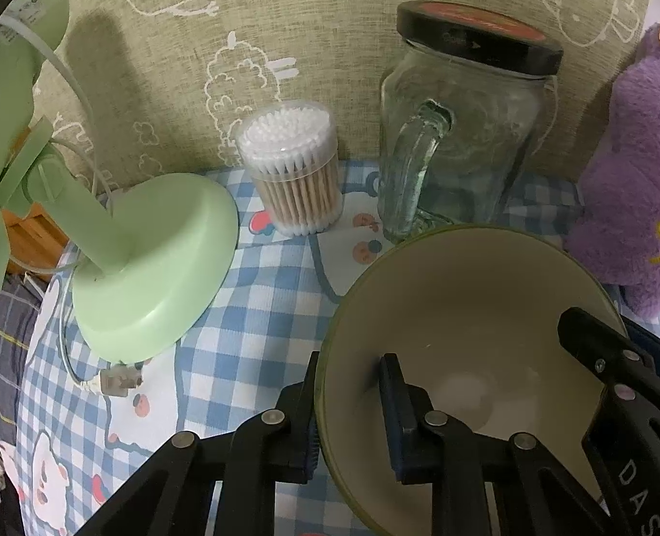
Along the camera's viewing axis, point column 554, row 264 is 9.8 cm out.
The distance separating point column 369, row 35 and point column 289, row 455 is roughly 20.9 cm.
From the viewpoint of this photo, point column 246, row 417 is 14.3 cm away.
